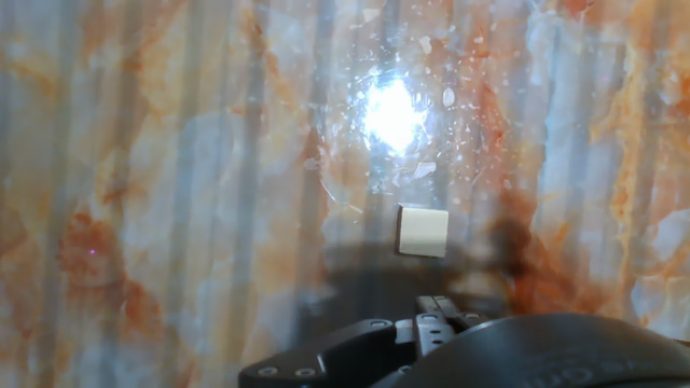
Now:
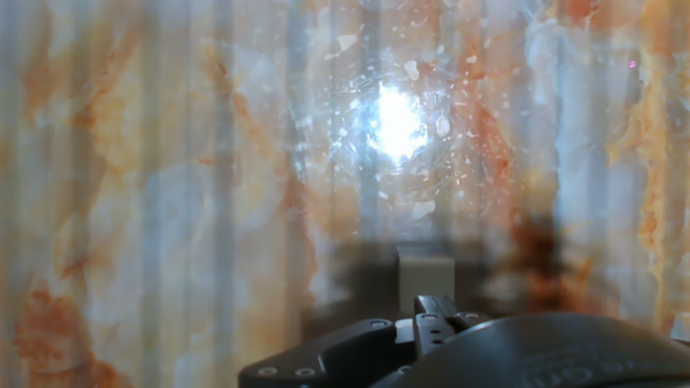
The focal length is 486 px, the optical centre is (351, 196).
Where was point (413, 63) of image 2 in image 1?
[427, 38]
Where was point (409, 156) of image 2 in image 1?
[417, 121]
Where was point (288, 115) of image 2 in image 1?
[313, 76]
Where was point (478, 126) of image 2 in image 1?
[479, 99]
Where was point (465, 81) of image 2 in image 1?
[471, 58]
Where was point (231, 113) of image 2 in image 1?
[263, 70]
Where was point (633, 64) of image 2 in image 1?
[619, 56]
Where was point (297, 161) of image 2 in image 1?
[318, 117]
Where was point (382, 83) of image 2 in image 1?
[398, 54]
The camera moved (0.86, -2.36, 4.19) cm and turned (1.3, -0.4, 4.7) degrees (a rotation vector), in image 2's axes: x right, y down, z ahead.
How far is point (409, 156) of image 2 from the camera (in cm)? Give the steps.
Match in image 1: (417, 121)
Lens distortion: small
Without the rotation = (417, 121) rotated by (-1.3, 0.4, -4.7) degrees = (414, 127)
Shift in y = 127 - 156 = -29 px
Pixels from centre = 127 - 196 = -69 px
Depth = (focal length × move down - pixels from centre × move ahead) / shift = (486 × (-2.36) - (-69) × 4.19) / (-29) = (-1146.96 - (-289.11)) / (-29) = -857.85 / (-29) = 29.6 cm
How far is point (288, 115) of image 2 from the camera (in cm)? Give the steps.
Match in image 1: (313, 76)
Lens distortion: small
Without the rotation = (313, 76) rotated by (-1.3, 0.4, -4.7) degrees = (307, 91)
Shift in y = 91 - 115 = -24 px
Pixels from centre = 91 - 196 = -105 px
Depth = (focal length × move down - pixels from centre × move ahead) / shift = (486 × (-2.36) - (-105) × 4.19) / (-24) = (-1146.96 - (-439.95)) / (-24) = -707.01 / (-24) = 29.5 cm
